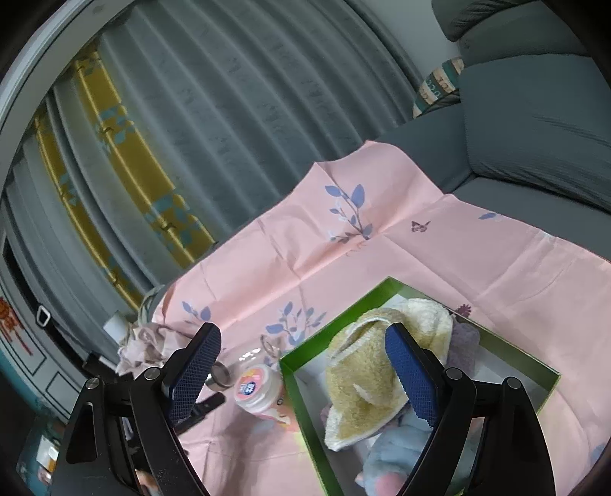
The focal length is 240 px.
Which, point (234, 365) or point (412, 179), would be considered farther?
point (412, 179)

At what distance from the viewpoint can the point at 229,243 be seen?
0.706 m

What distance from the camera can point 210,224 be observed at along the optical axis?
1085 millimetres

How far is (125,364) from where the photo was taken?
0.591 m

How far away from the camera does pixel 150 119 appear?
0.827 m

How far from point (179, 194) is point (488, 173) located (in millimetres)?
1249

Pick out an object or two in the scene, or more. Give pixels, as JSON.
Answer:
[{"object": "cream-yellow towel", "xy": [363, 378]}, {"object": "green box", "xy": [306, 401]}, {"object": "purple cloth", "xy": [464, 342]}]

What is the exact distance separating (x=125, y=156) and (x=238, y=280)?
946 millimetres

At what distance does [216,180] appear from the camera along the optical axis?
100.4cm

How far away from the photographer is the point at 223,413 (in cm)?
36.8

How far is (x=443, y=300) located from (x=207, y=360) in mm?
332

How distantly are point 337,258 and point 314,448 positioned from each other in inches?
19.33

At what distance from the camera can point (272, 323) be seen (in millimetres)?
545

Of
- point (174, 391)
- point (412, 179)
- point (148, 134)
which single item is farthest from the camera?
point (148, 134)

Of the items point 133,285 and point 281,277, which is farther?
point 133,285

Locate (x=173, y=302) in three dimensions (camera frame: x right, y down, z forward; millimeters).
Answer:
(-447, 144, 718)

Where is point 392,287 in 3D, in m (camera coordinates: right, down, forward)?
(0.128, 0.038, 0.323)

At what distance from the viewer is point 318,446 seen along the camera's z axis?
0.180 meters
